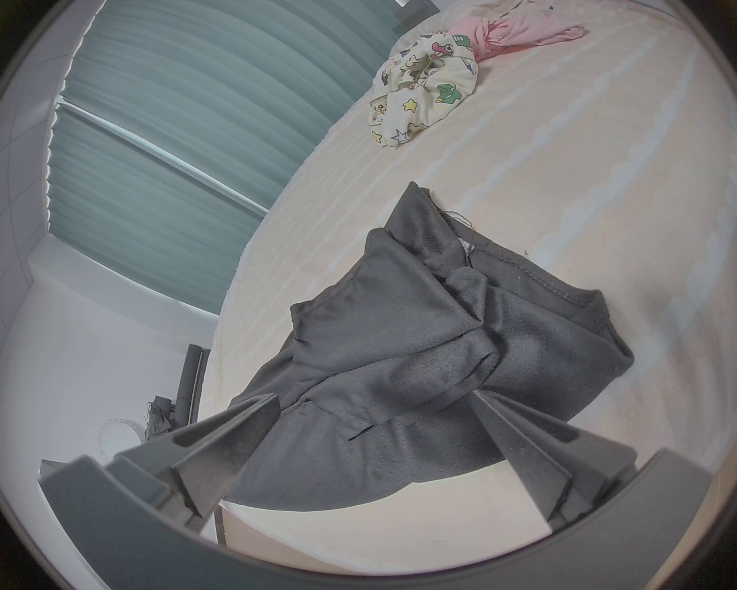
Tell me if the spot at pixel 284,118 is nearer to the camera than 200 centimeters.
yes
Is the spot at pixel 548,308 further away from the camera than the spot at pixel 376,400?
no
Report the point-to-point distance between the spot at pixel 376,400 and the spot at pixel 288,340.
17.5 centimeters
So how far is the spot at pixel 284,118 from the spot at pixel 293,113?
6.7 centimeters
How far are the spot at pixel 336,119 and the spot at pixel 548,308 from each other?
166.5 centimeters
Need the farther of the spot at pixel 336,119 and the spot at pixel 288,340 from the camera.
the spot at pixel 336,119
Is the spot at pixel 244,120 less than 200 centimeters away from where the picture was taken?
yes
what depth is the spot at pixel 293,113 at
107.9 centimeters
